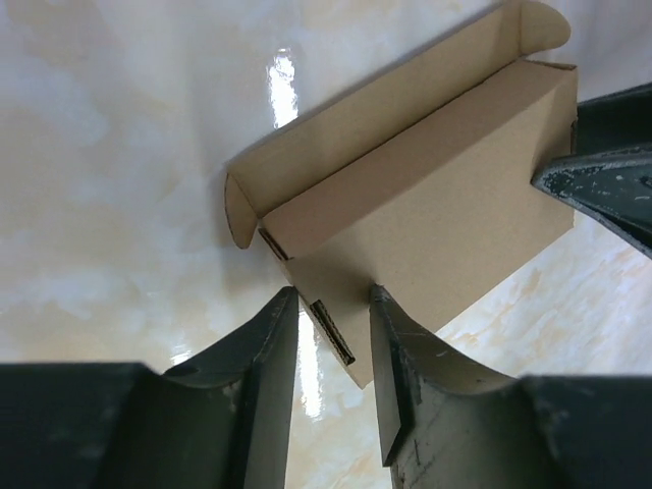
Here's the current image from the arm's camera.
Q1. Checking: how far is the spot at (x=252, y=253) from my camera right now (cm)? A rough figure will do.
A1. ~15 cm

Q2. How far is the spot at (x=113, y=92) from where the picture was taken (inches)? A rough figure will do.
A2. ~4 in

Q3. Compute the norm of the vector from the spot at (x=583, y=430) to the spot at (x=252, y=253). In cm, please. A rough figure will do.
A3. ~13 cm

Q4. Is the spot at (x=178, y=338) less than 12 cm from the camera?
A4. no

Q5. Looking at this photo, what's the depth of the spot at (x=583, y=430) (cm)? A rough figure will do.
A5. ~3 cm

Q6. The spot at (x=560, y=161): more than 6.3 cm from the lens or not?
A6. yes

